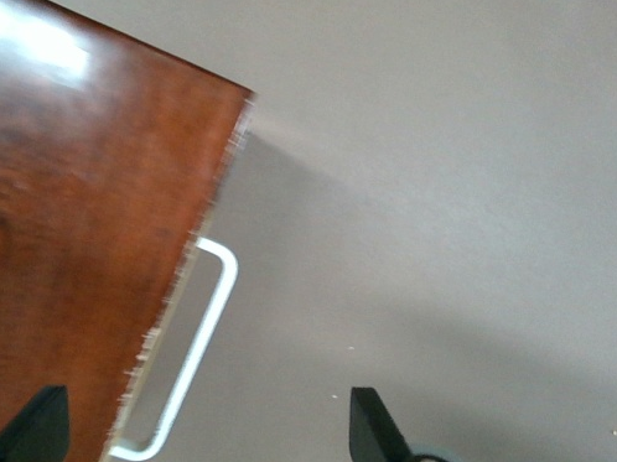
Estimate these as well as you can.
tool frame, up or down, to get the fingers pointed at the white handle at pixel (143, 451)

Move down.

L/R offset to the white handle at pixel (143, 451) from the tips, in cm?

Probably 9.1 centimetres to the left.

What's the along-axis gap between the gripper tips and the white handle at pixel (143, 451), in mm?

321 millimetres more.

